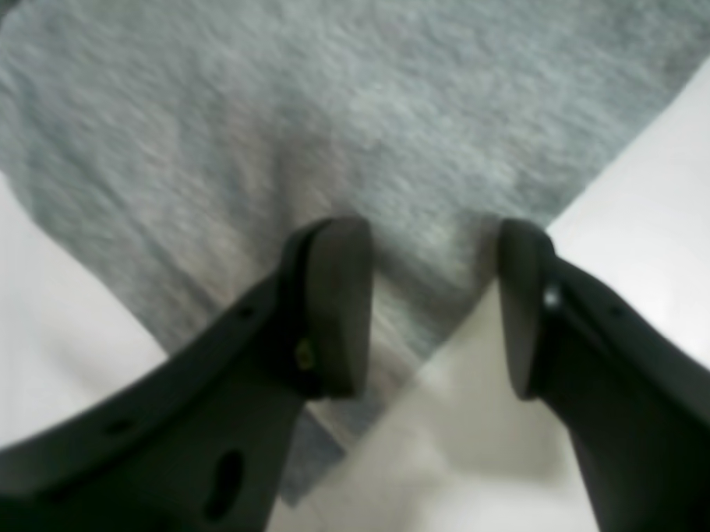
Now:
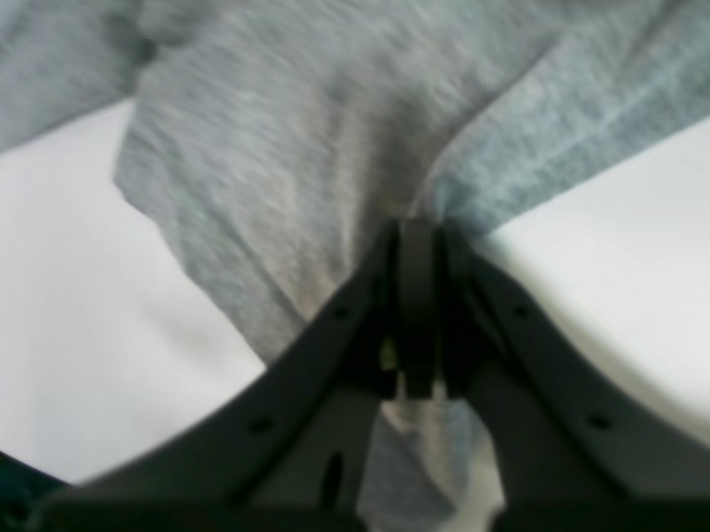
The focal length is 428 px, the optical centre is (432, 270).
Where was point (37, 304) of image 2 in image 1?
out of view
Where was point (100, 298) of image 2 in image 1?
out of view
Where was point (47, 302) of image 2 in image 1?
out of view
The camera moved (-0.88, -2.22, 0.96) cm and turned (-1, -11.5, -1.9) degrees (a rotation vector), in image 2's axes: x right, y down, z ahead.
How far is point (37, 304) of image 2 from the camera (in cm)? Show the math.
Match in image 1: out of view, so can't triangulate
Depth by eye ≈ 18.8 cm
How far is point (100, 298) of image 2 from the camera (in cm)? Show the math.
Match in image 1: out of view, so can't triangulate
Depth by eye ≈ 17.4 cm
